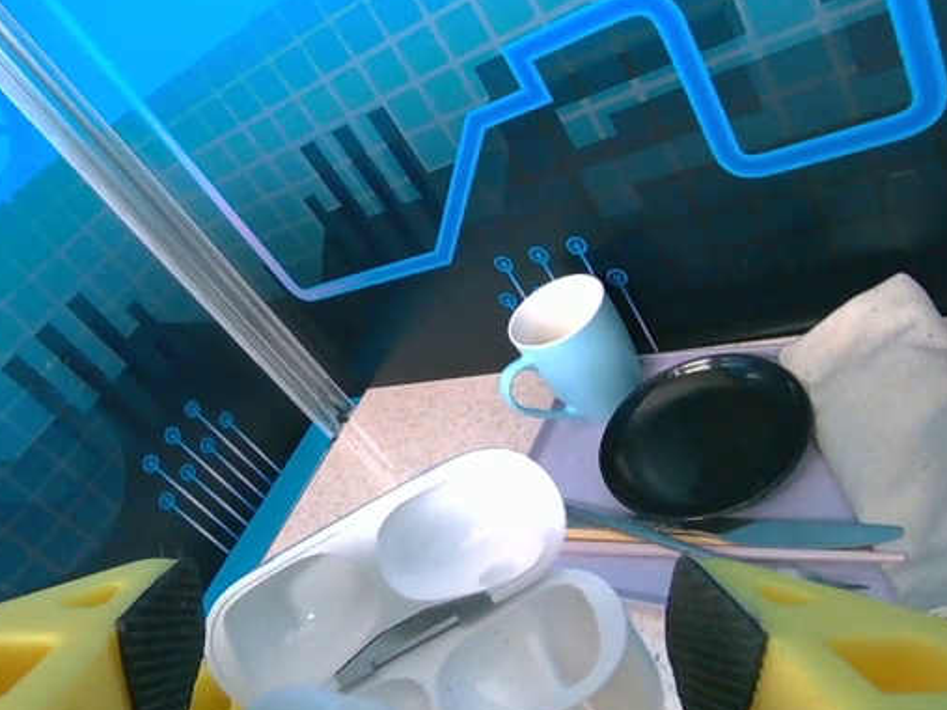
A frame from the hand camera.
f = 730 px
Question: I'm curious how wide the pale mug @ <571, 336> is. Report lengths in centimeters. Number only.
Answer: 9.7

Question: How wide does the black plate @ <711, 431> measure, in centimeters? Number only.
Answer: 14.9

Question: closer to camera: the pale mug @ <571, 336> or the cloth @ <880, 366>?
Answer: cloth

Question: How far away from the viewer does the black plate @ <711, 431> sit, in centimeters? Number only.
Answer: 52.1

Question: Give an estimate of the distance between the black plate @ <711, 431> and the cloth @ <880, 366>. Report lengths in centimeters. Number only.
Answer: 11.7

